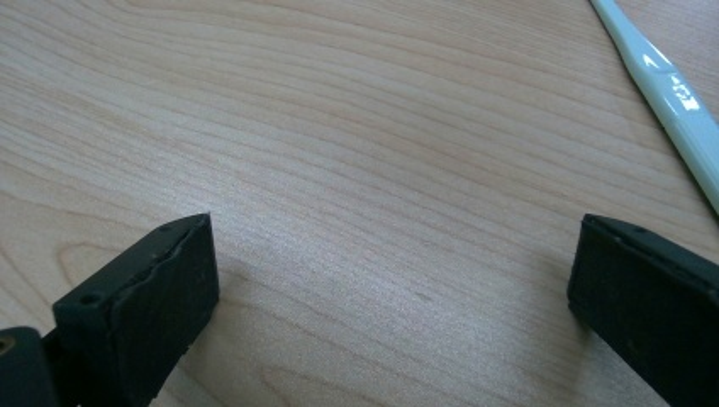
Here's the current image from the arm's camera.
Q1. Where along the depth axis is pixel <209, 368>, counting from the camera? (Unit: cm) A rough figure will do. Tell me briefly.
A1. 9 cm from the camera.

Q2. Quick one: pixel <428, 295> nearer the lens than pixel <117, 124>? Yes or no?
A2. Yes

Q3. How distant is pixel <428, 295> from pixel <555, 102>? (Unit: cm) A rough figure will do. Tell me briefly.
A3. The distance is about 8 cm.

